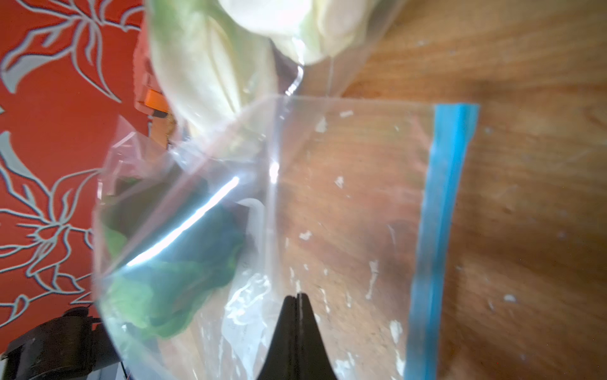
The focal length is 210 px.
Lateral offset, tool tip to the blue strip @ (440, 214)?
For the fingers to line up with the blue strip @ (440, 214), the hand should shift 67mm right.
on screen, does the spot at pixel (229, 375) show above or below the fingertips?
In the image, the spot at pixel (229, 375) is below the fingertips.
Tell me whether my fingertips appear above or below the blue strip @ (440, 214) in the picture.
The fingertips appear below the blue strip @ (440, 214) in the picture.
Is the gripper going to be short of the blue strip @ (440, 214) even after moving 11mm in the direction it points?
yep
